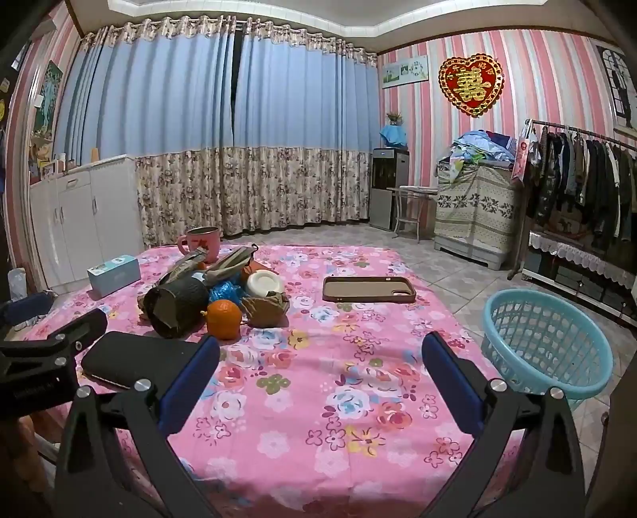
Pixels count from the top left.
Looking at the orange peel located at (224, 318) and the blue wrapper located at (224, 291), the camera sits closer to the orange peel.
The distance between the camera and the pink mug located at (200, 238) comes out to 47 centimetres.
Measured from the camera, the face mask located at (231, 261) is 34 centimetres away.
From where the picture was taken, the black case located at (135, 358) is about 19 centimetres away.
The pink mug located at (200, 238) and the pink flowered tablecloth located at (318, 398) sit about 41 centimetres from each other.
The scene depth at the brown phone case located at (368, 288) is 40 centimetres.
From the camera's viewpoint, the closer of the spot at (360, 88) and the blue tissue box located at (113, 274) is the blue tissue box located at (113, 274).
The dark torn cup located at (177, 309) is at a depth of 24 centimetres.
